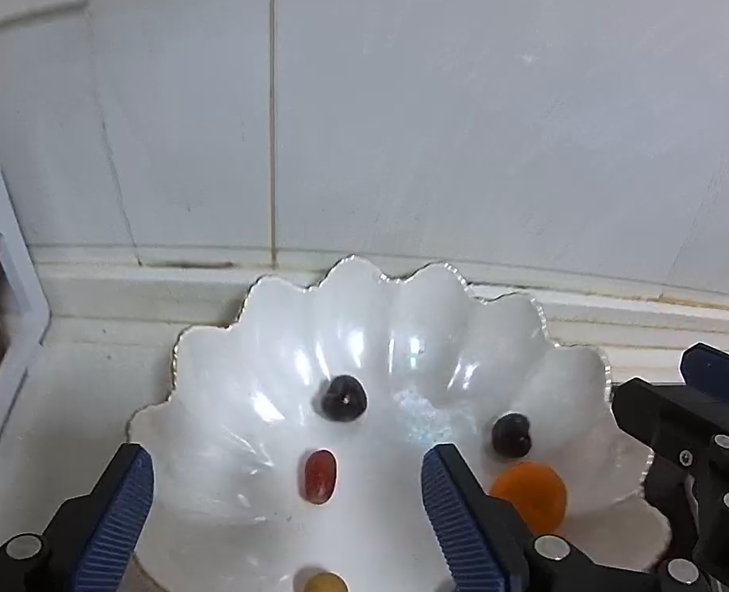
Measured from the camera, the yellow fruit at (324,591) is 20 cm away.
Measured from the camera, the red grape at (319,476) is 26 cm away.
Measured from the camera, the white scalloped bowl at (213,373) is 26 cm away.
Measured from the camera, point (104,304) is 34 cm away.
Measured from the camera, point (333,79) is 27 cm away.
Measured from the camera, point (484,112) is 28 cm away.
